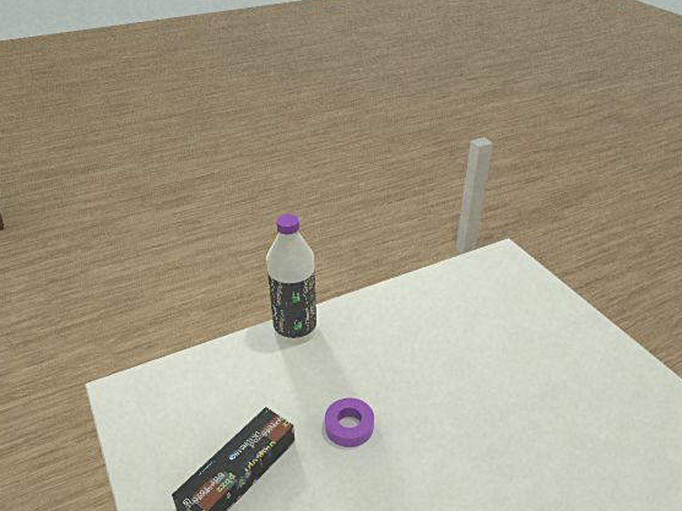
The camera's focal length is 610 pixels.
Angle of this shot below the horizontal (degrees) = 38
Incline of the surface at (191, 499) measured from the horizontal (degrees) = 1
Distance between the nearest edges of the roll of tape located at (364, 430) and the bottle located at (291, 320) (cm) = 13.5
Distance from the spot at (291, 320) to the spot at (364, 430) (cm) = 20.2
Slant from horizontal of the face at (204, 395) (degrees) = 0
